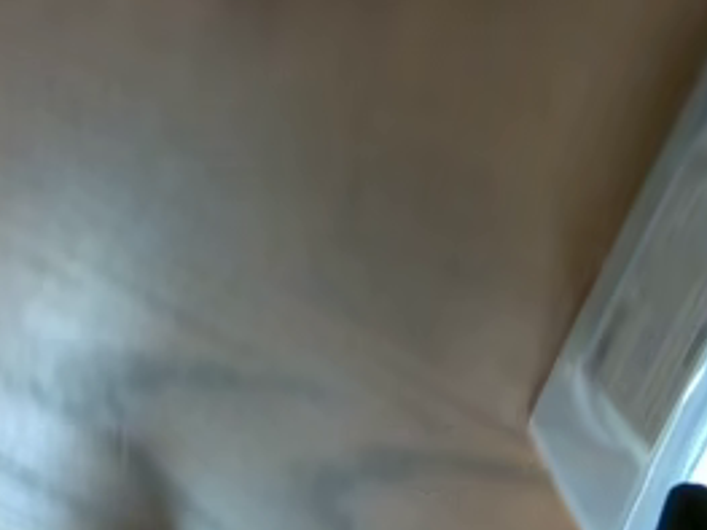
### Not the pixel distance, the real one: how far is the surface at 356,219 from the surface at 377,469? Round it. Reply in plain English.
Estimated: 4 in.

### Not the pixel distance, the real one: how far is the surface at 415,14 from the surface at 627,259? Round it. Reply in plain English.
Estimated: 4 in.

### Not the pixel distance, the real one: how far is the surface at 463,44 from the surface at 270,525? Round it. Reply in plain English.
Estimated: 7 in.

### Depth reading at the surface at 415,14? Round it. Reply in plain English.
Its depth is about 11 in.

### What is the depth value of the surface at 627,259? Round it. Reply in plain English.
I'd say 11 in.

### Depth to the surface at 377,469, please. Round it. Reply in plain English.
I'd say 13 in.

